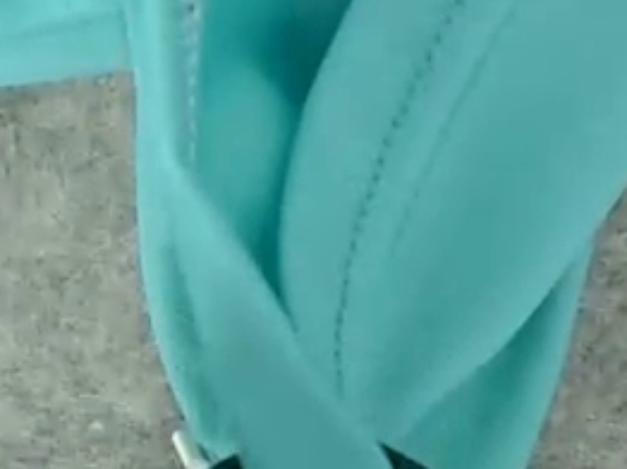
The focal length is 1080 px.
farther item, pixel (x=68, y=5) vs pixel (x=563, y=434): Pixel (x=563, y=434).
estimated depth of pixel (x=80, y=422): 23 cm.
dist pixel (x=87, y=199) to pixel (x=611, y=403): 11 cm.
pixel (x=611, y=403) distance to camera: 21 cm.
distance between pixel (x=37, y=436) and pixel (x=68, y=5): 10 cm.
lens-to-pixel (x=37, y=436) distance: 23 cm.
